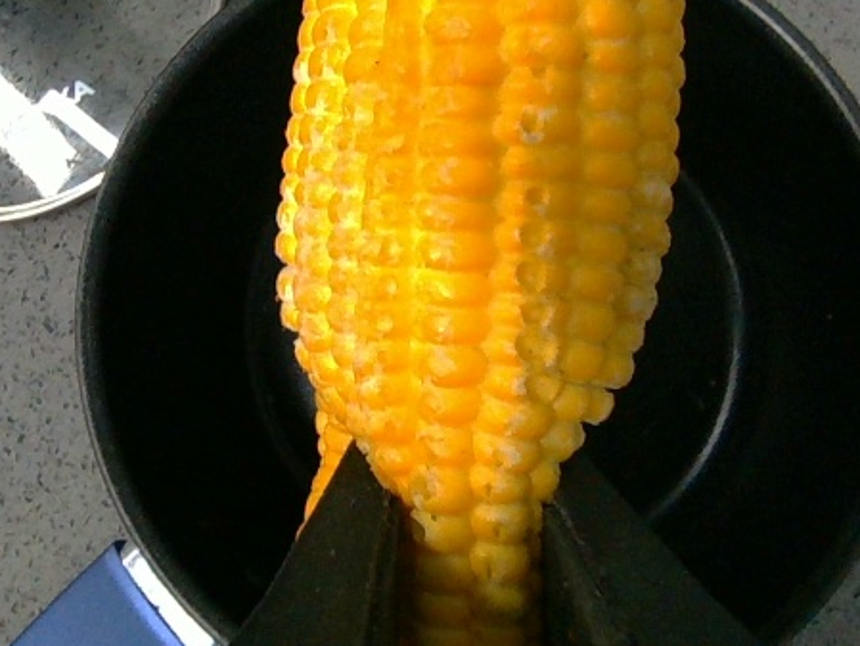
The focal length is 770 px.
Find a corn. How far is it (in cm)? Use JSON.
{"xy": [491, 71], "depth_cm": 7.8}
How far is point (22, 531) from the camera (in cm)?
25.7
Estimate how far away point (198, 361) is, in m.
0.22
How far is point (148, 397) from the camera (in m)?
0.19
